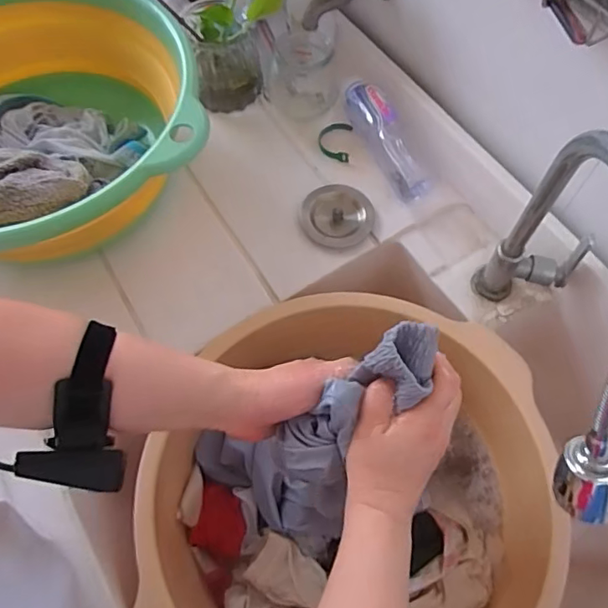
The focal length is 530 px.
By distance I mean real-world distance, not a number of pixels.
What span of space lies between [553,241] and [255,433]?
1.204ft

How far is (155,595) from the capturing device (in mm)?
445

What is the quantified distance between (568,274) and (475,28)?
33.0 centimetres

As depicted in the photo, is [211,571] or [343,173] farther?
[343,173]

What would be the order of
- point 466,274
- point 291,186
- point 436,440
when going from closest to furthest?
point 436,440
point 466,274
point 291,186

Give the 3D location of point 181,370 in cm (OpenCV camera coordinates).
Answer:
(-9.0, 4.9, 39.9)

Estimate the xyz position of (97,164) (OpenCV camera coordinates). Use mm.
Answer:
(-238, -162, 618)

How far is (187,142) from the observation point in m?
0.49

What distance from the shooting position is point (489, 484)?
57.3 cm

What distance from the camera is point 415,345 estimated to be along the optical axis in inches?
14.99

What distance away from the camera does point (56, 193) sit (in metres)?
0.52

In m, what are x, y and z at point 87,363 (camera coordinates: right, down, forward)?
(-0.150, 0.041, 0.380)

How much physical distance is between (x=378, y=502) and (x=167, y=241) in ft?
1.25

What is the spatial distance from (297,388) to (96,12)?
519 millimetres

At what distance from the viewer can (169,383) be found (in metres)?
0.39

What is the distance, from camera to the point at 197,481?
55.8 centimetres

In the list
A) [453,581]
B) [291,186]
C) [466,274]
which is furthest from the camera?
[291,186]

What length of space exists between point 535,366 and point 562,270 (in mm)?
225

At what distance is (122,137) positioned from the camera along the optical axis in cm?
63.6

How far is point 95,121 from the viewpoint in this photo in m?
0.64

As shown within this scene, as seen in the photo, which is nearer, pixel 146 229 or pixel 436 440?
pixel 436 440

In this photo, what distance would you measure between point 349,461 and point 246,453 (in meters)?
0.18

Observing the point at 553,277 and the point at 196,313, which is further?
the point at 196,313
